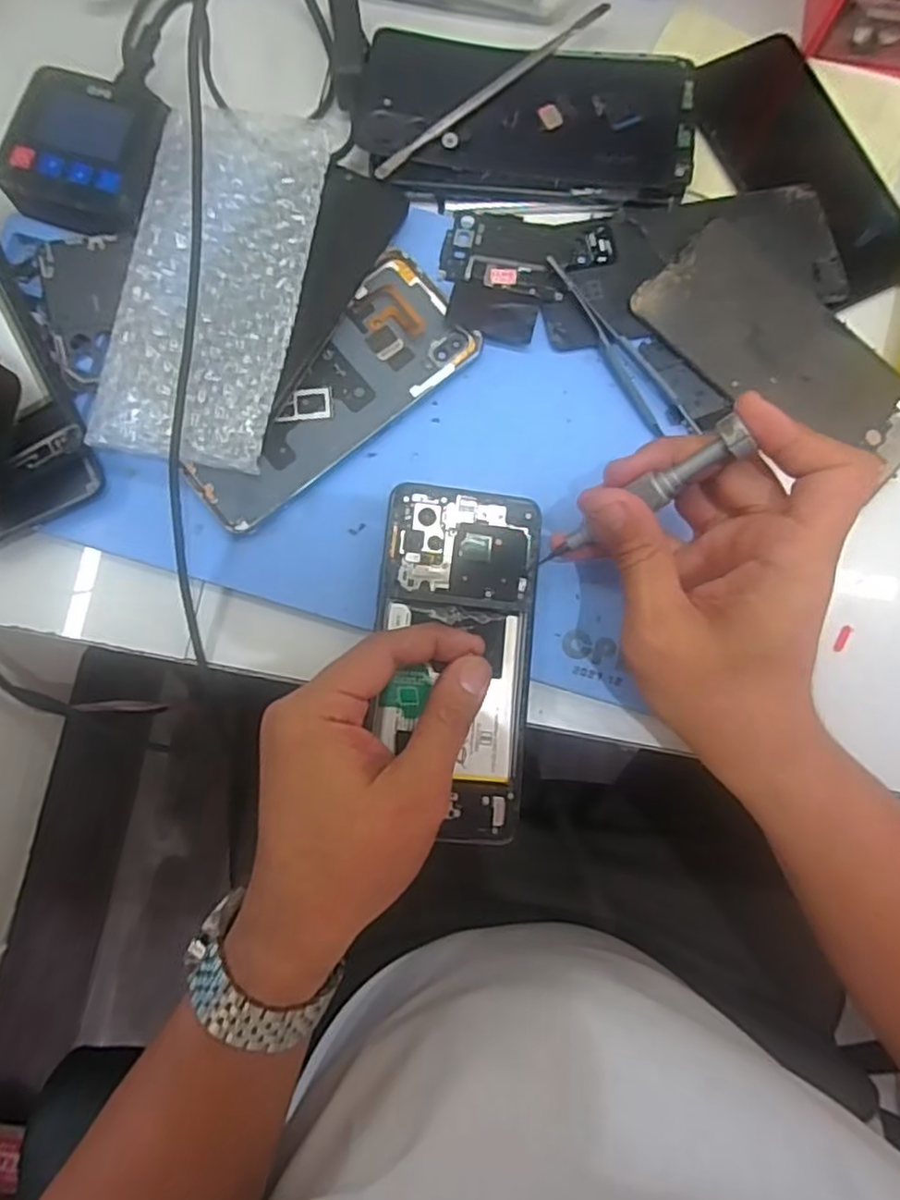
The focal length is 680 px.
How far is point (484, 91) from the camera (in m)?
0.353
